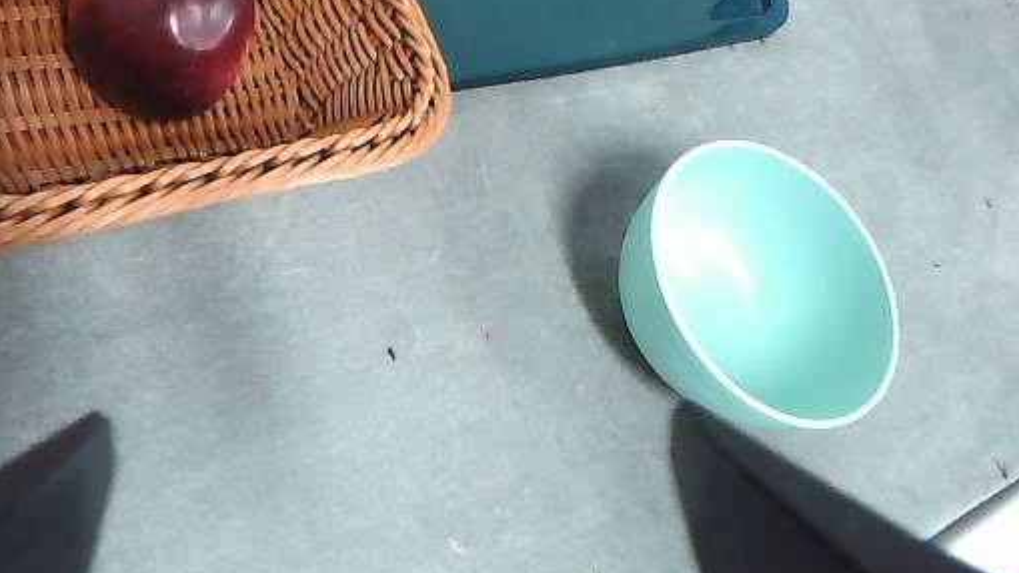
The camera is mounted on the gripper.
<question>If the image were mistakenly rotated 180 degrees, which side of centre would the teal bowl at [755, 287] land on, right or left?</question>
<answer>left</answer>
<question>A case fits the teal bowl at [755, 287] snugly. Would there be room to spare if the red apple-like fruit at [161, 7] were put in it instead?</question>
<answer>yes</answer>
